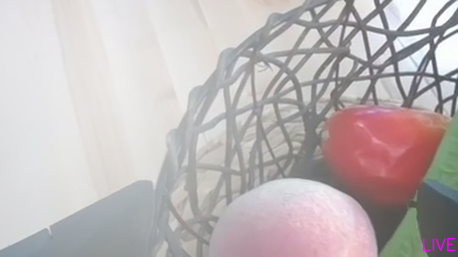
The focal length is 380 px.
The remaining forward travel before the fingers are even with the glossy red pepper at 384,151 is 10.4 cm.
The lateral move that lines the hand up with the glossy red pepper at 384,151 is 6.2 cm to the right.
